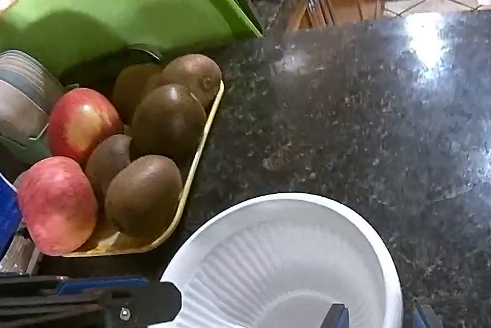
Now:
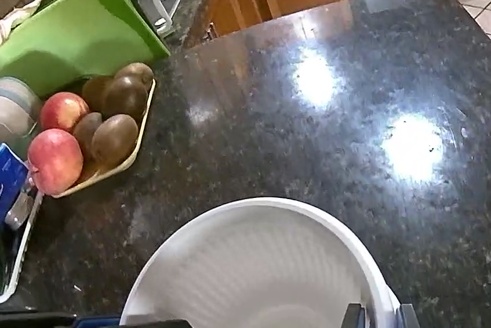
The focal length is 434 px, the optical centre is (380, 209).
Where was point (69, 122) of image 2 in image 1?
[82, 143]
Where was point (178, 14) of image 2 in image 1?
out of view
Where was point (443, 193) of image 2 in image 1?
out of view
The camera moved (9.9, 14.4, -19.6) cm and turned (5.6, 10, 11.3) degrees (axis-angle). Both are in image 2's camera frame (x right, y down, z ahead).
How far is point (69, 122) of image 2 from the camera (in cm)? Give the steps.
In image 1: (82, 143)
Lens distortion: too large to triangulate
Estimated depth ≈ 46.3 cm
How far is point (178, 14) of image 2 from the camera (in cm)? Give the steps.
In image 1: out of view, so can't triangulate
Estimated depth ≈ 115.1 cm
